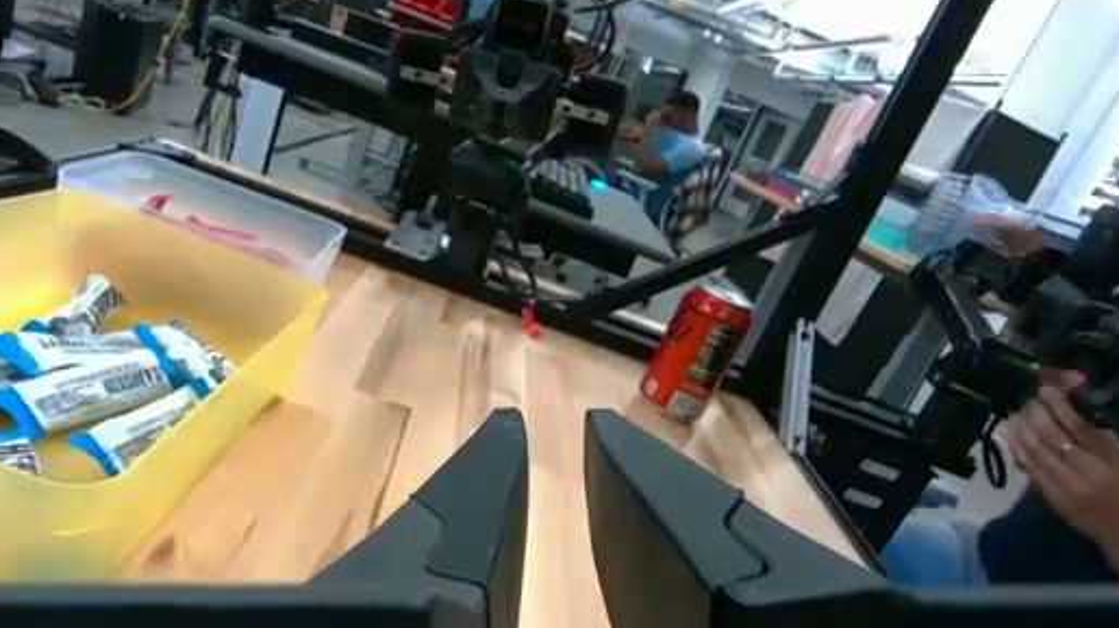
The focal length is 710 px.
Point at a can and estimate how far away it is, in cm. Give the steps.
Position in the image: (711, 320)
Edge pixels: (664, 408), (732, 285)
Size in the image = sqrt((732 - 664)^2 + (408 - 285)^2) = 141 px
Actual size: about 12.7 cm
Distance = focal length * actual size / size in the image = 710 * 12.7 / 141 = 64.0 cm
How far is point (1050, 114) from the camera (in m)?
3.35
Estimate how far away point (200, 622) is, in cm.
3.5
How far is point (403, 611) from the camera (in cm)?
3.5
